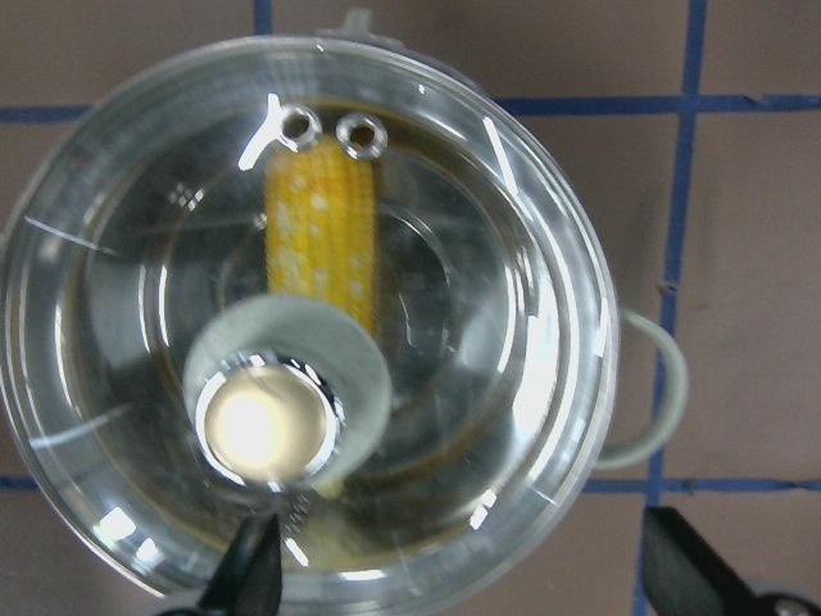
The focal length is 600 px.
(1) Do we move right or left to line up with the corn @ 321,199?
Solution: left
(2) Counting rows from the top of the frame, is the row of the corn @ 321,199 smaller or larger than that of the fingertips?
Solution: smaller
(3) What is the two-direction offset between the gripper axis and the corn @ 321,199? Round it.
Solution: left by 5 cm / up by 9 cm
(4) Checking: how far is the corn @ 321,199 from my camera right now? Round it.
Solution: 26 cm
